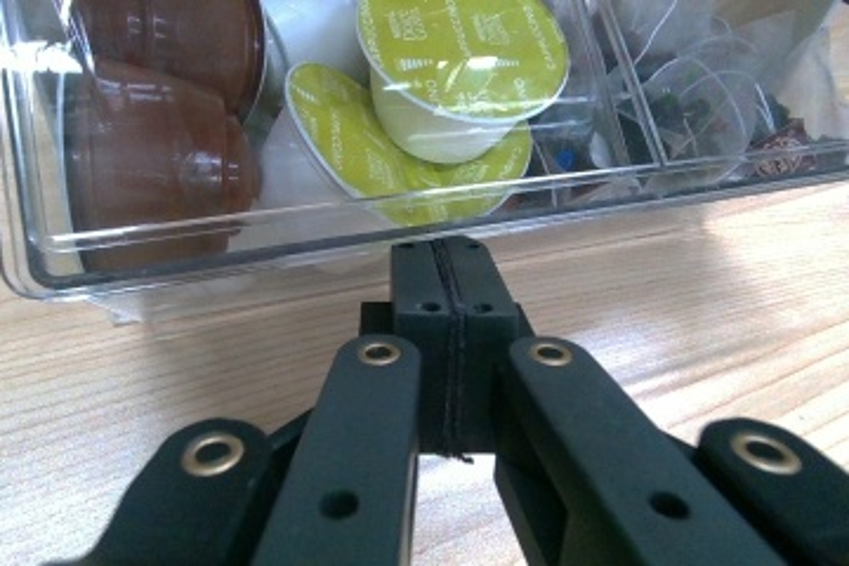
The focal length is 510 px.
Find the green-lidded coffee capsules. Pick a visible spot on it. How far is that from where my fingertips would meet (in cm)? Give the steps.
Where the fingertips would meet: pixel (446, 292), depth: about 11.2 cm
Green-lidded coffee capsules: pixel (456, 71), depth: about 11.7 cm
Ahead = object depth - fingertip depth = 11.7 - 11.2 = 0.5 cm
Right of the fingertips: about 0.3 cm
Down from the fingertips: about -5.1 cm
Straight-line distance = sqrt(ahead^2 + right^2 + down^2) = sqrt(0.5^2 + 0.3^2 + (-5.1)^2) = 5.1 cm
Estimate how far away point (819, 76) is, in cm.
18.8
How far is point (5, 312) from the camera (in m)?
0.160
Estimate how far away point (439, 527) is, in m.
0.146
